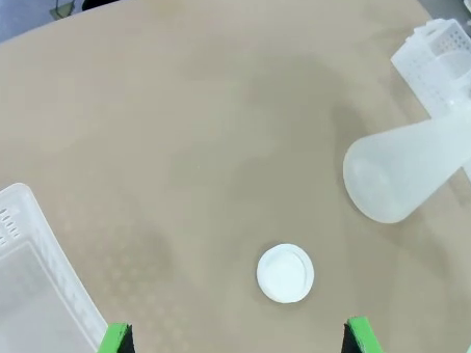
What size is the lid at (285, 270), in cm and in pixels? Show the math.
True size ≈ 5.4 cm
Edges: (285, 244), (285, 303)
Apparent size = 303 - 244 = 59 px
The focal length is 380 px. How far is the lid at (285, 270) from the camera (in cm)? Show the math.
Distance = focal length × true size / apparent size = 380 × 5.4 / 59 = 34.8 cm
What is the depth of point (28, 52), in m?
0.298
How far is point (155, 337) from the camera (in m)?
0.283
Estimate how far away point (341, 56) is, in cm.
47.0
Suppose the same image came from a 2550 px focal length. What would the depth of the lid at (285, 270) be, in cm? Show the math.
Distance = focal length × true size / apparent size = 2550 × 5.4 / 59 = 233.4 cm
